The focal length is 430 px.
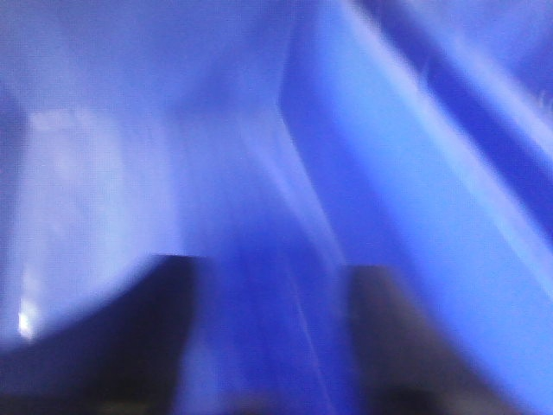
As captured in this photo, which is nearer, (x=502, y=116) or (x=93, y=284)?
(x=502, y=116)

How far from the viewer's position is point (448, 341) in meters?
0.079

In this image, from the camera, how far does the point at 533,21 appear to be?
547 mm

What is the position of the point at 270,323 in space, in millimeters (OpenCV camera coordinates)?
(3, 109, 341)

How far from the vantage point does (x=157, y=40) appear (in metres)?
0.424

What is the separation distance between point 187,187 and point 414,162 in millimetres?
232

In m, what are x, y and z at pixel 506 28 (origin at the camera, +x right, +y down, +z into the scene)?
(0.311, -0.207, 0.559)

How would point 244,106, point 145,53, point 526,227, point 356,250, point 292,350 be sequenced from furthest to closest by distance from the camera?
point 244,106
point 145,53
point 356,250
point 292,350
point 526,227

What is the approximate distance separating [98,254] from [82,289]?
0.033 metres

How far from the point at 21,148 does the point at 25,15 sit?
0.127 meters

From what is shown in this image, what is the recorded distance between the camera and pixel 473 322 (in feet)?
0.784

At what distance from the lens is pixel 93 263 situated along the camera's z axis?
35.6 centimetres

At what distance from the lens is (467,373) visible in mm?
69

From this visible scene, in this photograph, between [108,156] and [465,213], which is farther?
[108,156]

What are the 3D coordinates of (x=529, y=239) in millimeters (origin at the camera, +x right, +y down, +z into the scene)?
(128, 25, 211)

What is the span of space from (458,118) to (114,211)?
305 millimetres

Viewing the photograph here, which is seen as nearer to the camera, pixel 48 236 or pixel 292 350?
pixel 292 350

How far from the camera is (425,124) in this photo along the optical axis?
0.854 ft

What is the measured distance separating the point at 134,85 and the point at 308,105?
0.185 meters

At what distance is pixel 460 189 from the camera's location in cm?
23.7

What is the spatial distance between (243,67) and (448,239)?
0.304 metres

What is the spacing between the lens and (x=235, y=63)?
0.465 meters

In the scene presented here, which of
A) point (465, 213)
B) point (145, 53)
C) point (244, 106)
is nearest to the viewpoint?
point (465, 213)
